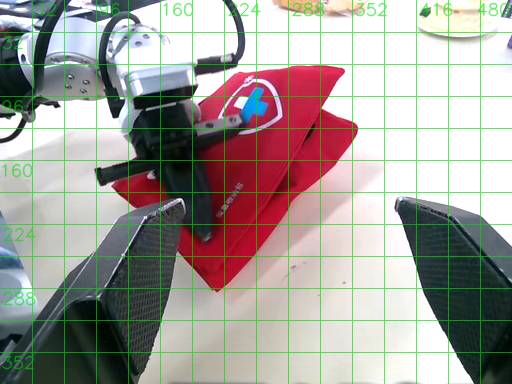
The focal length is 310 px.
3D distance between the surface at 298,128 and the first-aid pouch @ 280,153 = 2.4 centimetres.
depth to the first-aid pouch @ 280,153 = 23.7 centimetres.
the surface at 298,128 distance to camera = 23.8 centimetres.
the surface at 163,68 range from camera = 19.1 centimetres.
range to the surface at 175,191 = 22.9 centimetres.
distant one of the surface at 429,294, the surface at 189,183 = The surface at 189,183.
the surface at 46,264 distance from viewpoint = 25.7 centimetres.
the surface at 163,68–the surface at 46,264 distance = 19.3 centimetres.
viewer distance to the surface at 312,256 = 23.3 centimetres.
